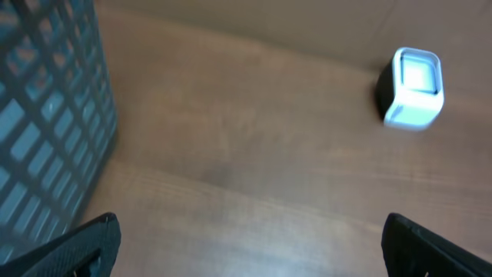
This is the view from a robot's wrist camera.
The grey basket near (57, 102) sideways from the fingers: how far, in m?
left 0.153 m
Say the depth of the grey basket near (57, 102). (Unit: m)
approx. 0.200 m
